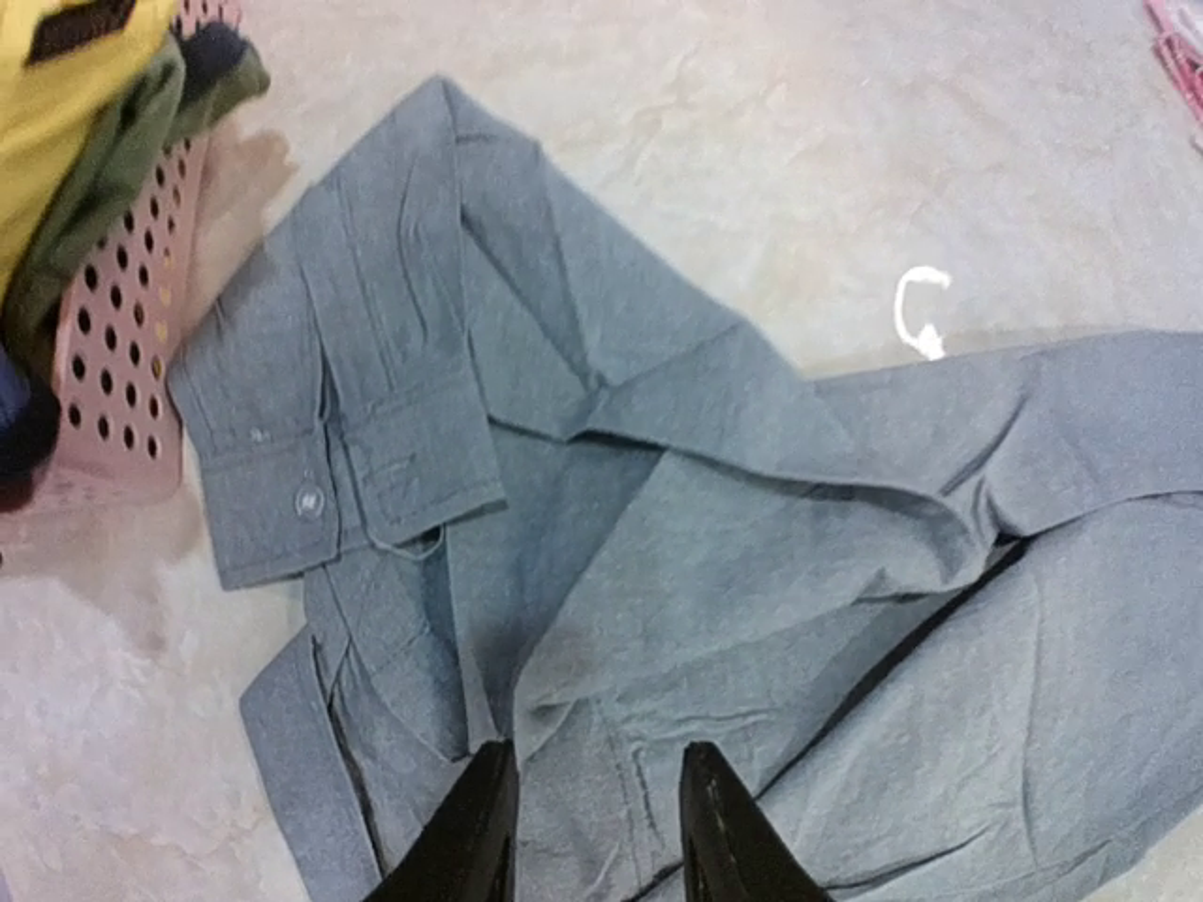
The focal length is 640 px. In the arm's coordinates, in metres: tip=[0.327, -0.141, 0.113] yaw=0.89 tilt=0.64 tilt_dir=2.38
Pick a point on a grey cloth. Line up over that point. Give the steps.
Grey cloth: pixel (583, 530)
Going straight down, the gripper lands at: (580, 679)
Offset right in the picture ~ 0.001 m
Offset up in the picture ~ 0.046 m
Picture right, in the arm's axes = (cos(yaw), sin(yaw)) = (cos(0.89), sin(0.89)) = (0.629, 0.777)
Picture up, in the arm's axes = (-sin(yaw), cos(yaw)) = (-0.777, 0.629)
Move = offset right * picture right + offset up * picture up = 0.001 * (0.629, 0.777) + 0.046 * (-0.777, 0.629) = (-0.035, 0.030) m
Goal = tip + move = (0.327, -0.141) + (-0.035, 0.030) = (0.292, -0.111) m
Distance to move = sqrt((-0.035)**2 + 0.030**2) = 0.046 m
Lined up before moving (within 0.02 m)? 0.046 >= 0.02, so no
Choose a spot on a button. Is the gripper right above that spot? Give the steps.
Button: pixel (311, 498)
Going straight down, the gripper lands at: (580, 679)
Offset right in the picture ~ -0.092 m
Offset up in the picture ~ 0.055 m
Picture right, in the arm's axes = (cos(yaw), sin(yaw)) = (cos(0.89), sin(0.89)) = (0.629, 0.777)
Picture up, in the arm's axes = (-sin(yaw), cos(yaw)) = (-0.777, 0.629)
Move = offset right * picture right + offset up * picture up = -0.092 * (0.629, 0.777) + 0.055 * (-0.777, 0.629) = (-0.101, -0.037) m
Goal = tip + move = (0.327, -0.141) + (-0.101, -0.037) = (0.226, -0.178) m
Distance to move = sqrt((-0.101)**2 + (-0.037)**2) = 0.108 m
Lined up (within 0.02 m)? 0.108 >= 0.02, so no
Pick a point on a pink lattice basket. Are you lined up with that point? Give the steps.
Pink lattice basket: pixel (119, 451)
Going straight down, the gripper lands at: (580, 679)
Offset right in the picture ~ -0.150 m
Offset up in the picture ~ 0.063 m
Picture right, in the arm's axes = (cos(yaw), sin(yaw)) = (cos(0.89), sin(0.89)) = (0.629, 0.777)
Picture up, in the arm's axes = (-sin(yaw), cos(yaw)) = (-0.777, 0.629)
Move = offset right * picture right + offset up * picture up = -0.150 * (0.629, 0.777) + 0.063 * (-0.777, 0.629) = (-0.143, -0.077) m
Goal = tip + move = (0.327, -0.141) + (-0.143, -0.077) = (0.184, -0.218) m
Distance to move = sqrt((-0.143)**2 + (-0.077)**2) = 0.162 m
Lined up (within 0.02 m)? 0.162 >= 0.02, so no
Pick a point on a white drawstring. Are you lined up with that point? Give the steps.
White drawstring: pixel (925, 342)
Going straight down, the gripper lands at: (580, 679)
Offset right in the picture ~ 0.141 m
Offset up in the picture ~ 0.121 m
Picture right, in the arm's axes = (cos(yaw), sin(yaw)) = (cos(0.89), sin(0.89)) = (0.629, 0.777)
Picture up, in the arm's axes = (-sin(yaw), cos(yaw)) = (-0.777, 0.629)
Move = offset right * picture right + offset up * picture up = 0.141 * (0.629, 0.777) + 0.121 * (-0.777, 0.629) = (-0.005, 0.186) m
Goal = tip + move = (0.327, -0.141) + (-0.005, 0.186) = (0.322, 0.045) m
Distance to move = sqrt((-0.005)**2 + 0.186**2) = 0.186 m
Lined up (within 0.02 m)? 0.186 >= 0.02, so no
